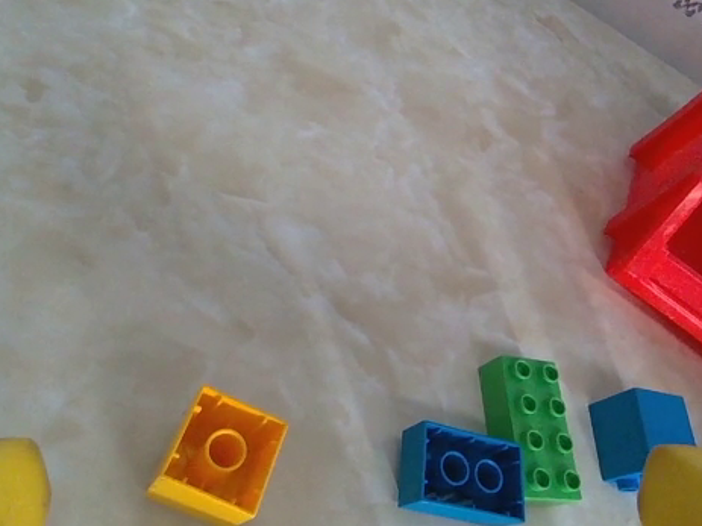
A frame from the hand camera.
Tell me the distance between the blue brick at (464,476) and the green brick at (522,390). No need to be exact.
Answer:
5 cm
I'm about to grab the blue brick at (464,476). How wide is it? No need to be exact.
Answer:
3 cm
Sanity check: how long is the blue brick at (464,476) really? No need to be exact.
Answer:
5 cm
